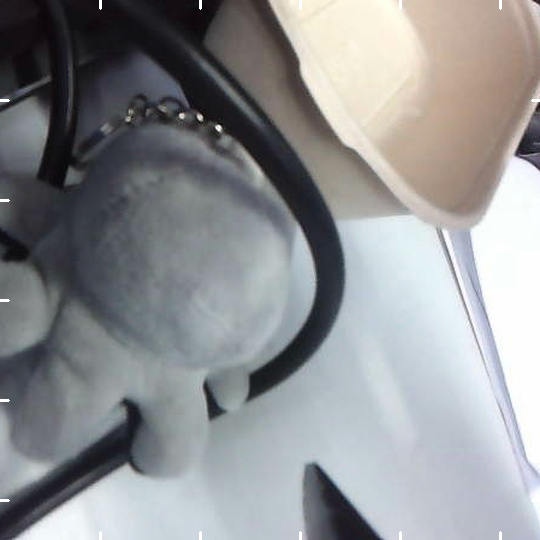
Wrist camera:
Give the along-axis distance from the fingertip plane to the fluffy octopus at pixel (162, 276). 26mm
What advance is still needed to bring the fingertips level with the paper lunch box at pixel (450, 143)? 144mm
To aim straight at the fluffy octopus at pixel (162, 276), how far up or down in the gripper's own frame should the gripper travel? up by 24mm
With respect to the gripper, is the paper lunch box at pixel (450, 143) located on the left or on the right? right
